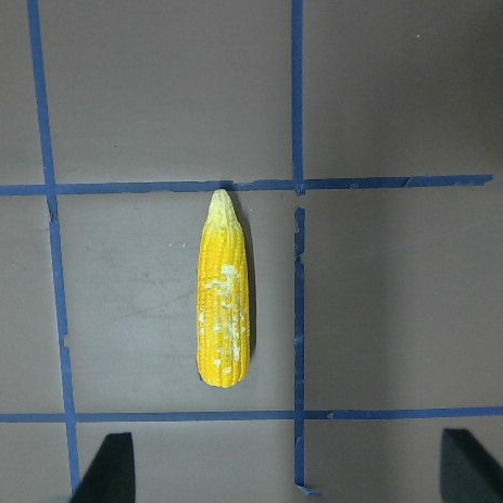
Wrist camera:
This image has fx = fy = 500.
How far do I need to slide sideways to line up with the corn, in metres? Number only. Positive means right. -0.03
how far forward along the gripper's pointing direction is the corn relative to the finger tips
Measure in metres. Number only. 0.30
